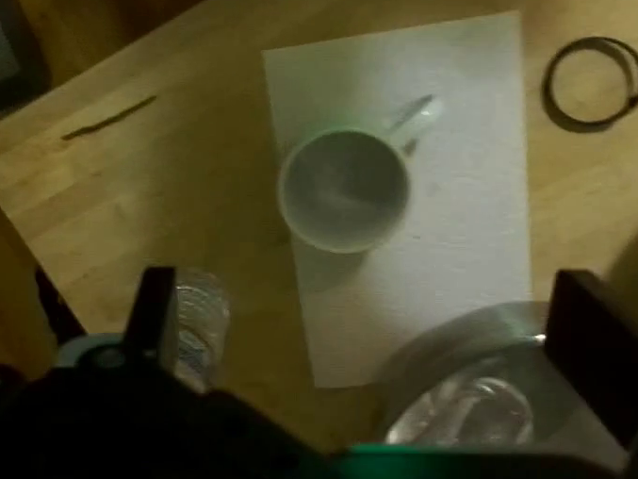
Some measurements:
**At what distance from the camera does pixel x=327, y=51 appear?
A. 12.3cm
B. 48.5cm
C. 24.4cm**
B.

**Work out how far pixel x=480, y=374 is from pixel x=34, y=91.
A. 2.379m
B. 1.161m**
B.

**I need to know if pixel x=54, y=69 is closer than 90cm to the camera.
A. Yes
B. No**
B.

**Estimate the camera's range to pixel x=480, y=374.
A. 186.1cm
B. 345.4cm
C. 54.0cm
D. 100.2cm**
C.

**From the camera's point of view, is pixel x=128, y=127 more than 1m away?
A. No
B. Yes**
A.

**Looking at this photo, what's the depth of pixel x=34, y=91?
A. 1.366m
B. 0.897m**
A.

